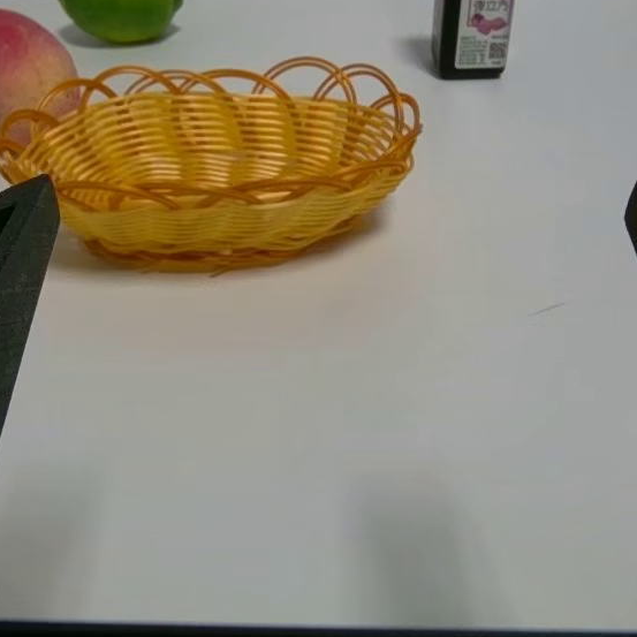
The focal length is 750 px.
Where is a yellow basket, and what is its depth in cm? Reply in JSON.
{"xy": [256, 160], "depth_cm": 37.3}
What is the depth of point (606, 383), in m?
0.266
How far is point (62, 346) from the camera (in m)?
0.292
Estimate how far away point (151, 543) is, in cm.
22.1
